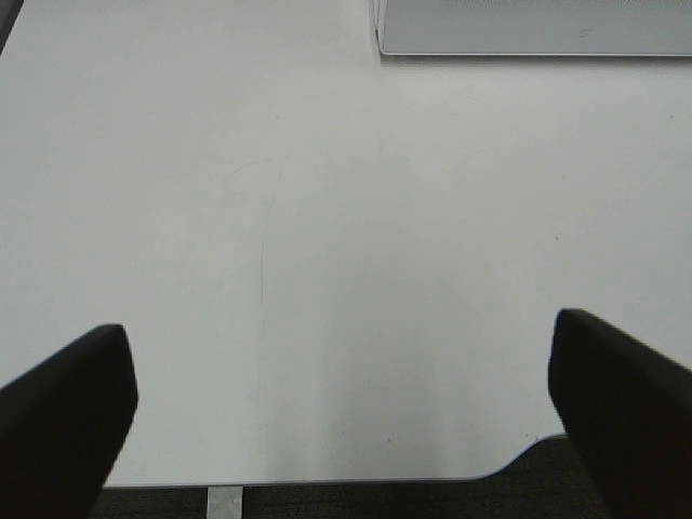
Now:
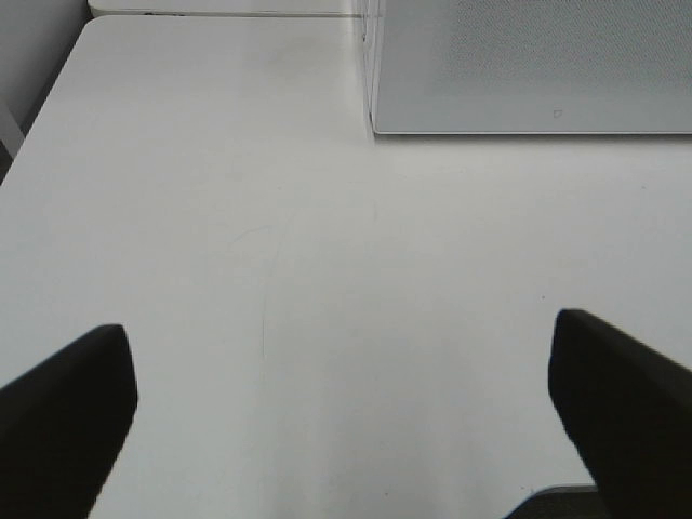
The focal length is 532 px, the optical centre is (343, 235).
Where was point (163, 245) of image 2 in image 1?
[154, 180]
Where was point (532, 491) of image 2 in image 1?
[537, 438]
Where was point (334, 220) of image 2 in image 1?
[337, 153]
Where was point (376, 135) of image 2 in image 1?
[383, 56]
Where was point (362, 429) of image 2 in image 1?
[365, 376]
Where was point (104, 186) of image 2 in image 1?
[87, 113]
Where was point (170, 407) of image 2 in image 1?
[167, 351]
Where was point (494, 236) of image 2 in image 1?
[508, 172]
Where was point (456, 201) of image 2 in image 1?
[468, 133]
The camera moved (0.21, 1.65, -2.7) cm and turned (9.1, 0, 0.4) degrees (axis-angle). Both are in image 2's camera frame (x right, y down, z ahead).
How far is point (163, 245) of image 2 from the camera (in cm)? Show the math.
Match in image 1: (154, 180)
Lens distortion: small
With the camera's turn undone = (154, 180) rotated by (-9.1, 0, -0.4) degrees = (155, 266)
Shift in y = 266 - 245 = 21 px
Pixels from centre = 266 - 235 = 31 px
Depth = (focal length * move down - pixels from centre * move ahead) / shift = (532 * 1.65 - 31 * (-2.7)) / 21 = (877.8 - (-83.7)) / 21 = 961.5 / 21 = 45.8 cm
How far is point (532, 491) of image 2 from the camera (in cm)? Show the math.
Match in image 1: (537, 438)
Lens distortion: small
With the camera's turn undone = (537, 438) rotated by (-9.1, 0, -0.4) degrees = (554, 540)
Shift in y = 540 - 491 = 49 px
Pixels from centre = 540 - 235 = 305 px
Depth = (focal length * move down - pixels from centre * move ahead) / shift = (532 * 1.65 - 305 * (-2.7)) / 49 = (877.8 - (-823.5)) / 49 = 1701.3 / 49 = 34.7 cm
